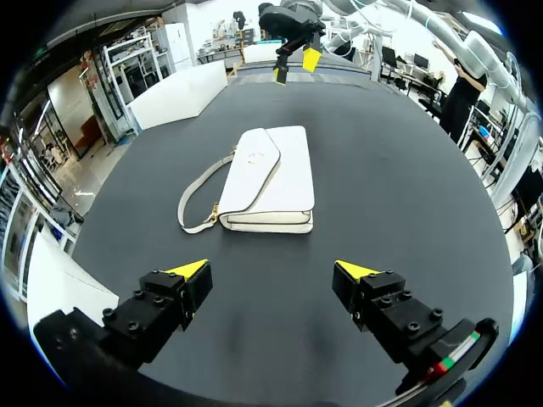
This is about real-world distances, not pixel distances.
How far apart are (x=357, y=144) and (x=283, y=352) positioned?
44.9cm

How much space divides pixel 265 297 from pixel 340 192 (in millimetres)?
217

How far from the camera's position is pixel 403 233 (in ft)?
0.81

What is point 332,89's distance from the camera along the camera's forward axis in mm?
651

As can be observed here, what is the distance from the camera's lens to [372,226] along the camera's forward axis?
263mm

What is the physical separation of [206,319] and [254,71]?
1412mm

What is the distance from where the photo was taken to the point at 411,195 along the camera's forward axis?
291 millimetres

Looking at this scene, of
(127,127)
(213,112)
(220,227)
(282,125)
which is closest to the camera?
(220,227)

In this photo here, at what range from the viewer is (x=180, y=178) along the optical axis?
0.37m

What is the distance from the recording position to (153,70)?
2.51m

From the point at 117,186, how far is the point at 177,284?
0.53 metres

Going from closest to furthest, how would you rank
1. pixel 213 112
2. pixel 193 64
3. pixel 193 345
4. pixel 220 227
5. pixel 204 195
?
pixel 193 345
pixel 220 227
pixel 204 195
pixel 213 112
pixel 193 64

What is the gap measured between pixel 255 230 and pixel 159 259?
181 millimetres

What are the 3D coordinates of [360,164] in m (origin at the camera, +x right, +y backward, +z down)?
(0.194, -0.352, -0.083)

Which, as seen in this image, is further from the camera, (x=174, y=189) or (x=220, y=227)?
(x=174, y=189)

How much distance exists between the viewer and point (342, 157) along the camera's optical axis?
367 millimetres

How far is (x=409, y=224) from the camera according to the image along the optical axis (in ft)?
0.83

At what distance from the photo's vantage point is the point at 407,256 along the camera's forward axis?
221 mm

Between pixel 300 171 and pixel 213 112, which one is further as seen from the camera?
pixel 213 112

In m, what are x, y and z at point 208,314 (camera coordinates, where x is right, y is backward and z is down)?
(-0.088, -0.204, 0.156)

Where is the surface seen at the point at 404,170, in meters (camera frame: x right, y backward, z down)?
(0.313, -0.333, -0.074)

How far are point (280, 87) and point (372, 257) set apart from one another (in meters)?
0.75
